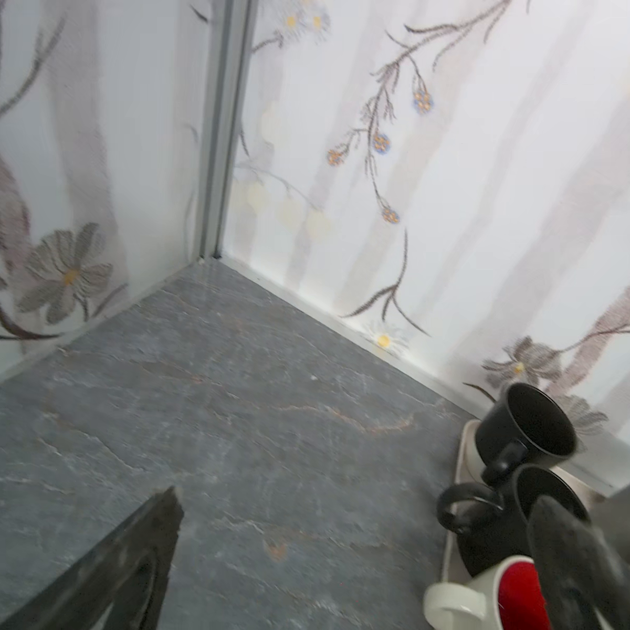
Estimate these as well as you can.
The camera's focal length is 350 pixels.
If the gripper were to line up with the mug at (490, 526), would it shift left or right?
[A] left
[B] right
B

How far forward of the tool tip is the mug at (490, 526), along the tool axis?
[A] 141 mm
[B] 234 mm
A

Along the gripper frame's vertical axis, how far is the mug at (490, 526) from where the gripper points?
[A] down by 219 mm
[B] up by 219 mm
A

